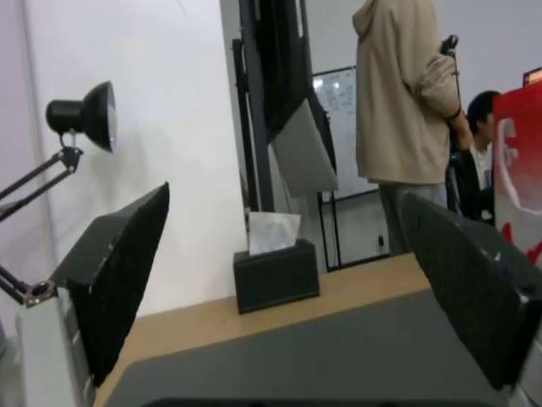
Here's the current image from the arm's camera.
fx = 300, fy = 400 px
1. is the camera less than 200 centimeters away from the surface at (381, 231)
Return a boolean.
False
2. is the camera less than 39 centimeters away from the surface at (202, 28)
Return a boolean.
False
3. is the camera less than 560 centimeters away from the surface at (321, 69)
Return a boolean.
True
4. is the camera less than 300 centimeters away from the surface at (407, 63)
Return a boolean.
True
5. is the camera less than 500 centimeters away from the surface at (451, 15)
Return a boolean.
True
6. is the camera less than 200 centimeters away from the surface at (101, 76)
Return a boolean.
True
